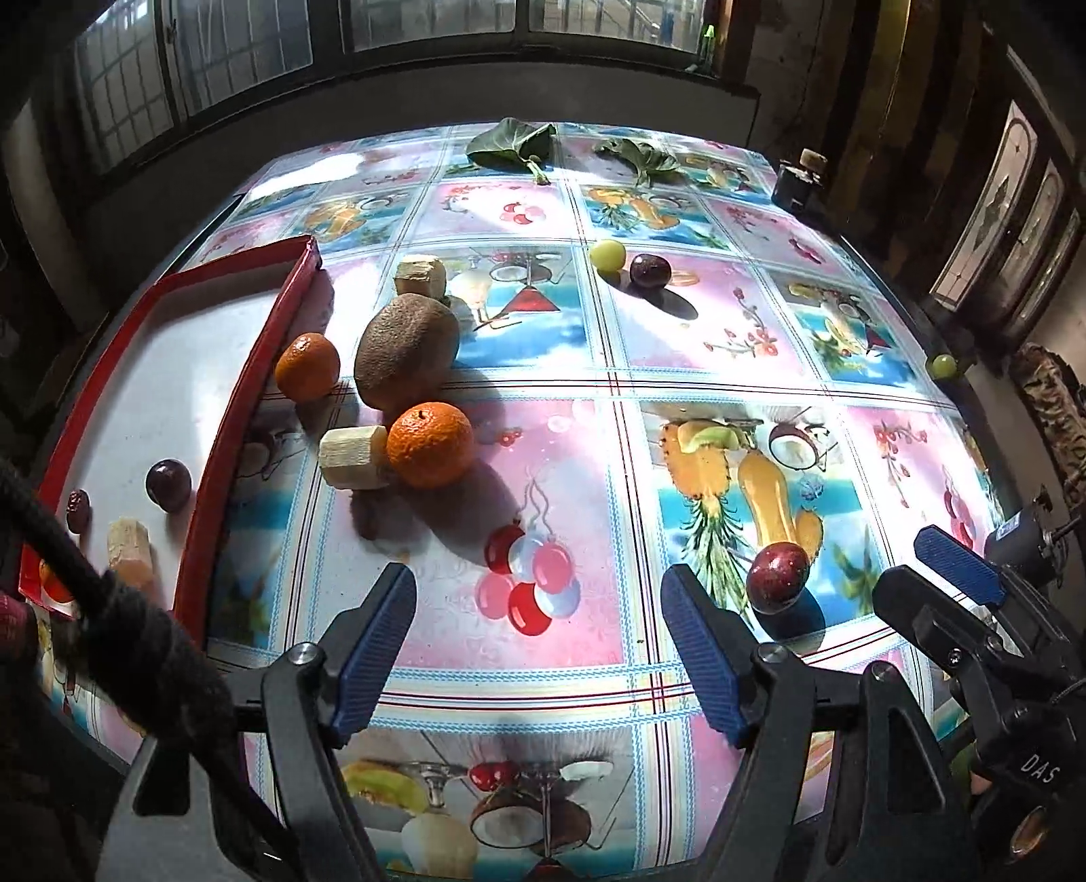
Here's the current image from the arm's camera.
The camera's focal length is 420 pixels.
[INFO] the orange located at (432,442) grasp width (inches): 1.4
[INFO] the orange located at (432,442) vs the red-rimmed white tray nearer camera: orange
